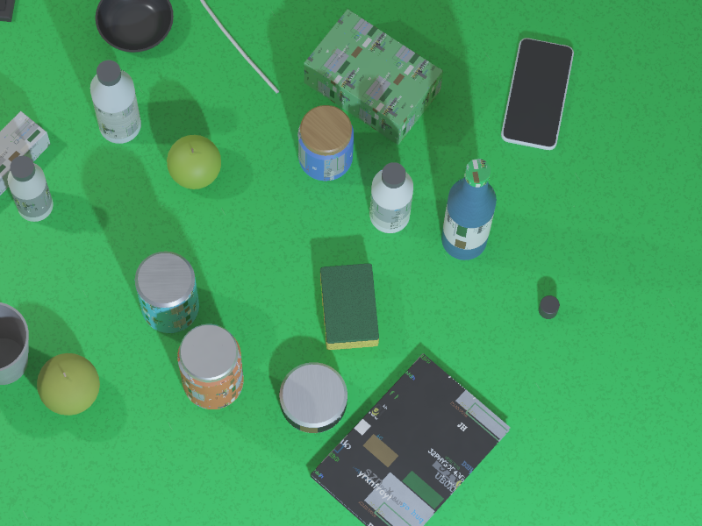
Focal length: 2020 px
What's the camera's distance to the phone at (537, 94) in centimetres? Spell it out.
Two hundred seventy centimetres.
How far from the camera would you say the bottle at (391, 198) is in centimetres? Spell it out.
Two hundred fifty-four centimetres.
What's the camera's distance to the spot at pixel (589, 45) in centimetres? Spell it out.
Two hundred seventy-four centimetres.
Estimate the camera's range to the bowl at (134, 23). Measure in centimetres. Spell it out.
Two hundred seventy-three centimetres.
How far into the scene is the can at (313, 397), counting from the camera in centimetres? Spell it out.
Two hundred fifty-two centimetres.
Depth estimate for the spot at pixel (25, 139), please. Measure in centimetres. Spell it out.
Two hundred sixty-three centimetres.
Tell me the distance from the viewpoint to the spot at pixel (60, 497). Measure in centimetres. Spell it out.
Two hundred fifty-one centimetres.
The bottle at (391, 198) is how far from the can at (313, 397) in centimetres? Spell it out.
Twenty-seven centimetres.
